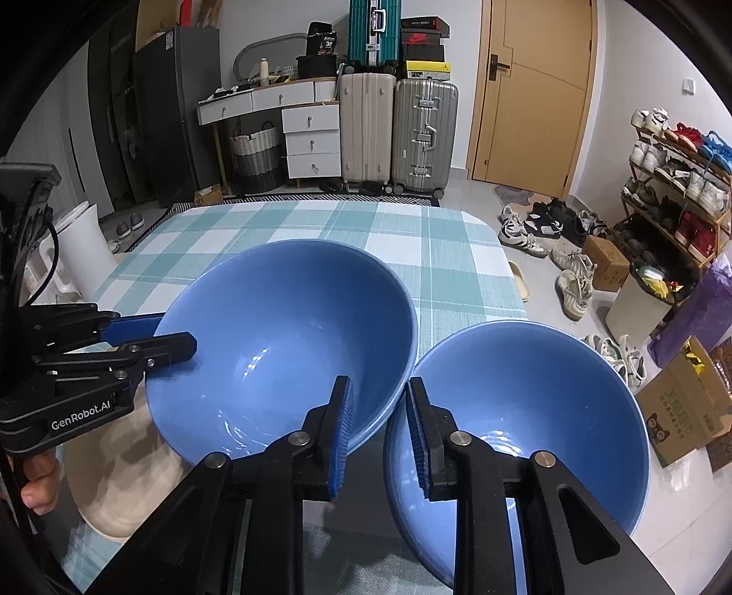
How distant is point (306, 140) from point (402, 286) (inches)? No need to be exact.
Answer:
I get 67 in.
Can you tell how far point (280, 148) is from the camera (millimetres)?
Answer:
Looks like 1558 mm.
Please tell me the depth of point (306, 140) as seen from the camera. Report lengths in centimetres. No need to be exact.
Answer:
The camera is 142 cm from point (306, 140).
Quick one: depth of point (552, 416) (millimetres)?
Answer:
Approximately 172 mm.
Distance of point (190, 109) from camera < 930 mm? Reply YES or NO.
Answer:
NO
